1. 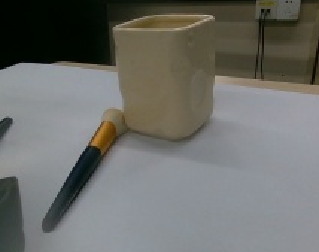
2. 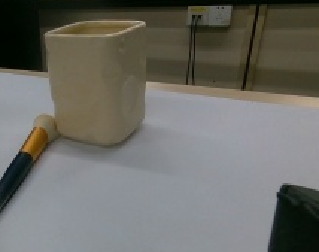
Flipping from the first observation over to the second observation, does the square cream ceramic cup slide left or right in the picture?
left
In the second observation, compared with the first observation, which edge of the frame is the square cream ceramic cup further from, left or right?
right
